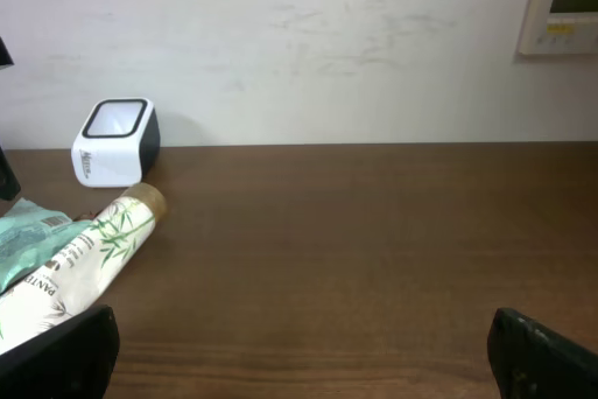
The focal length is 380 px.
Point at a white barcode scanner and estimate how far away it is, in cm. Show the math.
Position in the image: (115, 144)
Edge pixels: (75, 142), (159, 142)
Apparent size = 159 - 75 = 84 px
Actual size ≈ 11.4 cm
Distance from the camera = focal length * actual size / apparent size = 380 * 11.4 / 84 = 51.6 cm
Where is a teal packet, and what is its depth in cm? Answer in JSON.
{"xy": [5, 251], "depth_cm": 30.0}
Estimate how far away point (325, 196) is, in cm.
48.5
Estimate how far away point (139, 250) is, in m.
0.394
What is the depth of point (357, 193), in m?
0.490
